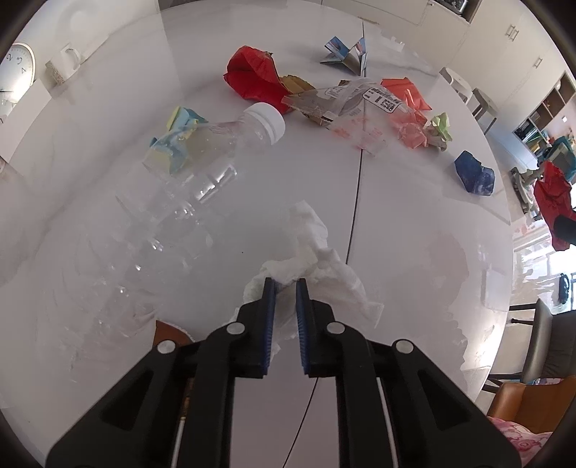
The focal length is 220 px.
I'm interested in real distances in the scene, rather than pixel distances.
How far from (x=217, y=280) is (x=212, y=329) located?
0.03m

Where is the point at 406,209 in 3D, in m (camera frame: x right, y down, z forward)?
(0.100, -0.020, 0.161)

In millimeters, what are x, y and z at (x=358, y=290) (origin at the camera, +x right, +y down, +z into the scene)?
(42, 32, 118)

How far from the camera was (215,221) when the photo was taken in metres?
0.15

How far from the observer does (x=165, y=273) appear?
13.2 cm

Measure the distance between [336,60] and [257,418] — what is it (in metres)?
0.36

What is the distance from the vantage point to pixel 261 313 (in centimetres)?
8.8

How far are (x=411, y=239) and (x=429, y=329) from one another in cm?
7.3

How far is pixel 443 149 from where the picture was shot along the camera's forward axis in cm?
18.2

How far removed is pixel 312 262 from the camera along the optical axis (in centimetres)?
12.1

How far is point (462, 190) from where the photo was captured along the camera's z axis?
0.578 ft

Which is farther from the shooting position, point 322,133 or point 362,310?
point 322,133

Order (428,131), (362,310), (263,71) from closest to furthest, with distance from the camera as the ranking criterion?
(362,310), (263,71), (428,131)

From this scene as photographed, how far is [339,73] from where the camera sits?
0.22 metres

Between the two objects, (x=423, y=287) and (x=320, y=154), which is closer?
(x=423, y=287)

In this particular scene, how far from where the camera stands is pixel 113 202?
0.14 m

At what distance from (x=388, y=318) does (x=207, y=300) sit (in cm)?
12.1
